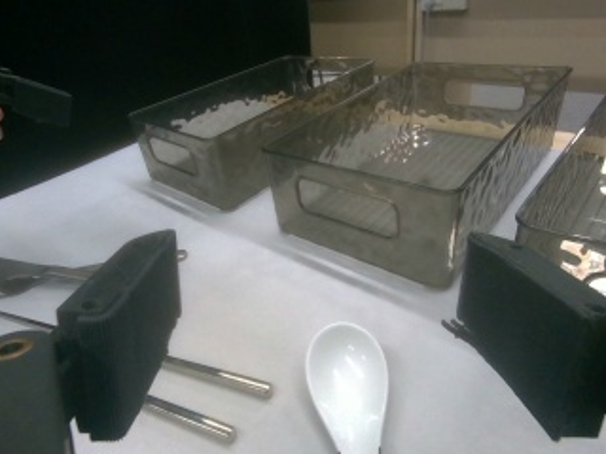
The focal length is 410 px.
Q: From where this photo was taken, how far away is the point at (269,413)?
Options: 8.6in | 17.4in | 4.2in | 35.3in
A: 8.6in
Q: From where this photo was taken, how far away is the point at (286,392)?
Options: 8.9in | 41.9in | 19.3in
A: 8.9in
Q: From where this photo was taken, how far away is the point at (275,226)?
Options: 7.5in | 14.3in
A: 14.3in
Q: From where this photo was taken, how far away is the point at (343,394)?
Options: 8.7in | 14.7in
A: 8.7in
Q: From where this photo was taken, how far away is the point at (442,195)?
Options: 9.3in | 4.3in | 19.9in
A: 9.3in
